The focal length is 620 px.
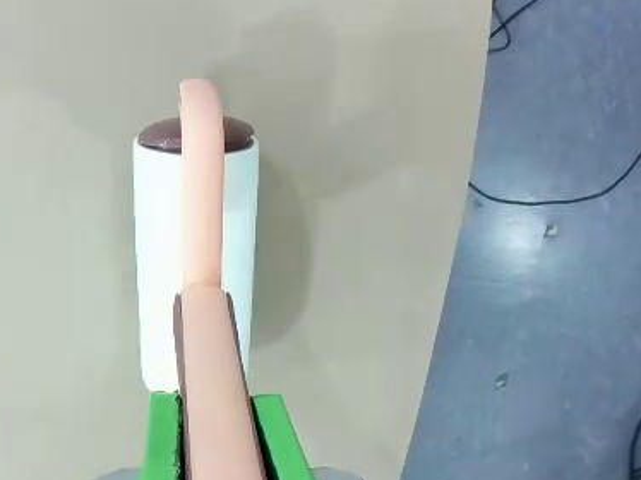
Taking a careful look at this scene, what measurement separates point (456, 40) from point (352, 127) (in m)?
0.057

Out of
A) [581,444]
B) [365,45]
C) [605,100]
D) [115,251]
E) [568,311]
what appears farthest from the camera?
[581,444]

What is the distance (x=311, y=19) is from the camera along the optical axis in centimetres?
24.4

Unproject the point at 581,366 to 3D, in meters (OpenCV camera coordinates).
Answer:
(0.563, 0.256, 1.235)

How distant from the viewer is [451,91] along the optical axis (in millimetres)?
251

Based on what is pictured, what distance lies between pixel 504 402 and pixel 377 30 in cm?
117.0

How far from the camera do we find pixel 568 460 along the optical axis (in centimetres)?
130.5

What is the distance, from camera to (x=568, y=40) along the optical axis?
105.6 centimetres

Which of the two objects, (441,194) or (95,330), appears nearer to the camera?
(441,194)

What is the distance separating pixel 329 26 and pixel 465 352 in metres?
1.083

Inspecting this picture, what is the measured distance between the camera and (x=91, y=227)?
0.899 feet

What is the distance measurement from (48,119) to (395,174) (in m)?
0.155

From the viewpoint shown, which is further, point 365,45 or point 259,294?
point 259,294

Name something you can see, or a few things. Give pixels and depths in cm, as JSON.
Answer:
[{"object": "lint roller", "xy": [194, 228], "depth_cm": 19.0}]

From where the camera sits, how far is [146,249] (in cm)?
21.2

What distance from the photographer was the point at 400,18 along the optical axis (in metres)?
0.242

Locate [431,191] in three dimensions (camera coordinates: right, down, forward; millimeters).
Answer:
(47, -21, 264)

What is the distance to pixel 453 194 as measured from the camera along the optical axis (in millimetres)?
264
